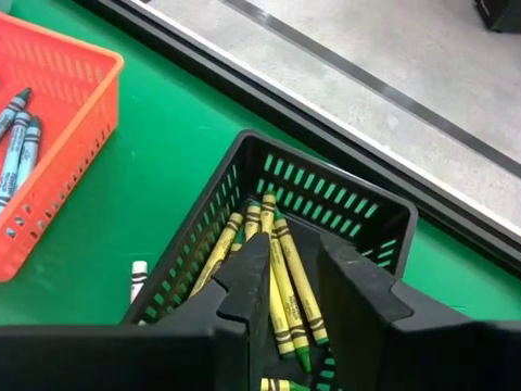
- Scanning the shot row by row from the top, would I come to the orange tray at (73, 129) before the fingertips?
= yes
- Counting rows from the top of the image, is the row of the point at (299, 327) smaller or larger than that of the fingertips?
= larger
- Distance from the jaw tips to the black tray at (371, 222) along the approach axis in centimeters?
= 10.2
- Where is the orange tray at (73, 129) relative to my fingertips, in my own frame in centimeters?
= left by 11.5, up by 2.2 and forward by 9.3
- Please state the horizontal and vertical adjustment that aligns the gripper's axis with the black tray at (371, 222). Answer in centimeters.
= right by 5.3 and down by 3.7
